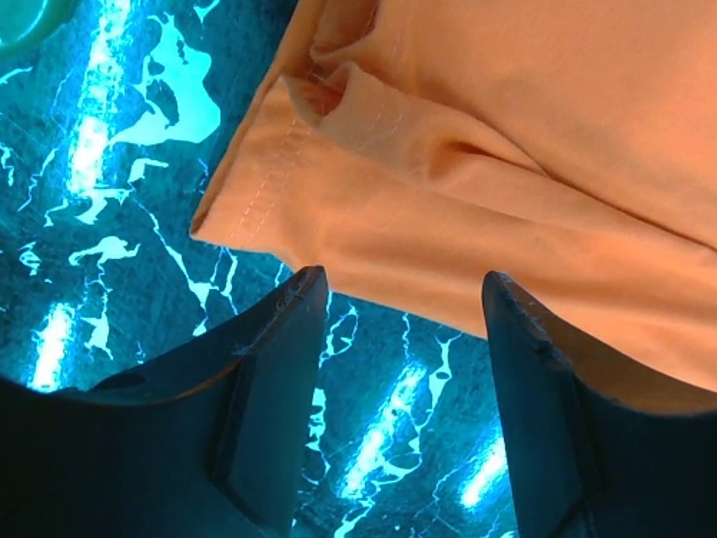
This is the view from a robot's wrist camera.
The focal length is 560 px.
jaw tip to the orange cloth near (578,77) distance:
9.8cm
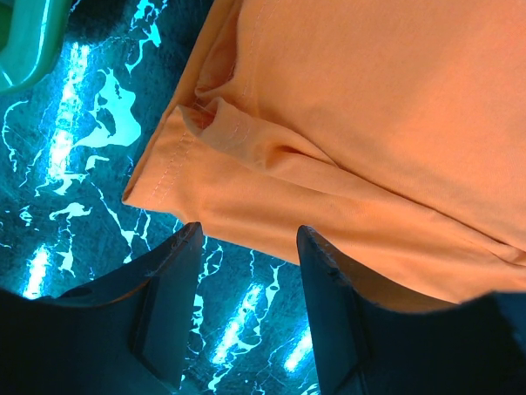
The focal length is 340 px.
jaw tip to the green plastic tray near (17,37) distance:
10.5cm
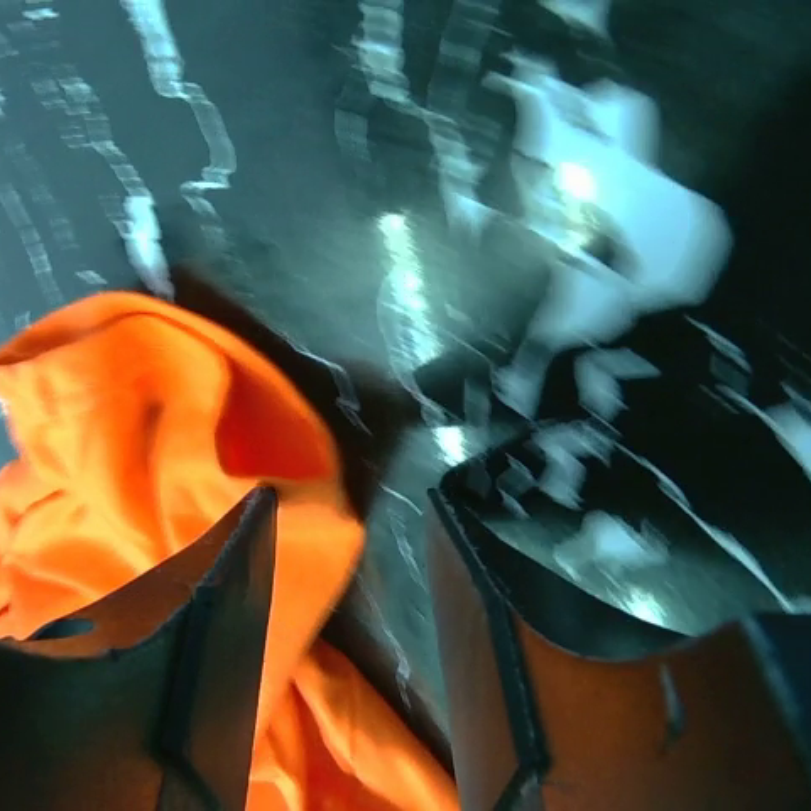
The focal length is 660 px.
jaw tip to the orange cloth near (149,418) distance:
7.7cm
